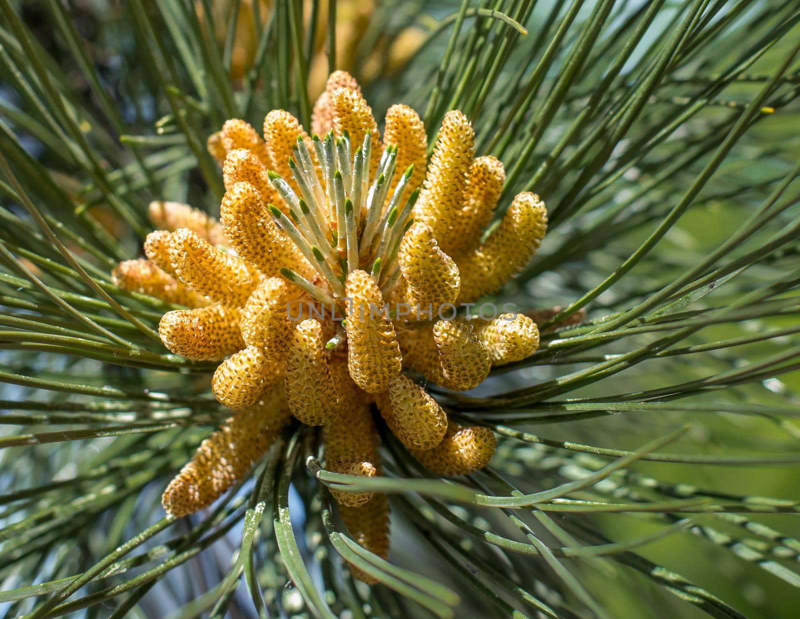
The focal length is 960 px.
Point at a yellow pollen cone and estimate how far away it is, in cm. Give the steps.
Position in the image: (350, 433)
Opposite edges: (342, 356), (355, 504)
Apparent span = √((355 - 342)² + (504 - 356)²) = 149 px
True span ≈ 2.3 cm
Distance = focal length × true span / apparent span = 960 × 2.3 / 149 = 14.8 cm
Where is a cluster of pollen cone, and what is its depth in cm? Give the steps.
Position in the image: (338, 291)
Opposite edges: (190, 512), (414, 111)
Apparent span = √((414 - 190)² + (512 - 111)²) = 459 px
True span ≈ 6.9 cm
Distance = focal length × true span / apparent span = 960 × 6.9 / 459 = 14.4 cm
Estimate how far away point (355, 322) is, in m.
0.132
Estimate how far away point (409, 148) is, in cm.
14.9
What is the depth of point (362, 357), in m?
0.134
